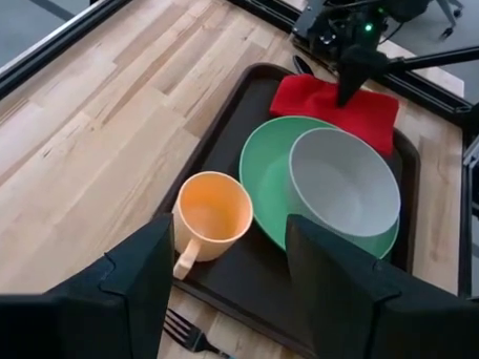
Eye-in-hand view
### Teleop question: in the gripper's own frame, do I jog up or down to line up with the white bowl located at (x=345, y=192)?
Down.

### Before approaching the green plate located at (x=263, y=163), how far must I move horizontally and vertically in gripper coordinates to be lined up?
7.9 centimetres to the right, 10.8 centimetres down.

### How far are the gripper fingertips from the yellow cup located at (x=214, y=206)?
31.5 centimetres.

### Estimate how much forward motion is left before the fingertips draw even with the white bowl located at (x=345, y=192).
37.3 centimetres.

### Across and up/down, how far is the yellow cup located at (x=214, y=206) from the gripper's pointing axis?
0.2 centimetres to the right, 12.8 centimetres down.

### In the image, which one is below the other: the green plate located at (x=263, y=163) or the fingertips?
The fingertips.

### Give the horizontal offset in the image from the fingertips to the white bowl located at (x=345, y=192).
20.1 centimetres to the right.

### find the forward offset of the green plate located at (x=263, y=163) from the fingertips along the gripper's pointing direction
39.8 centimetres.

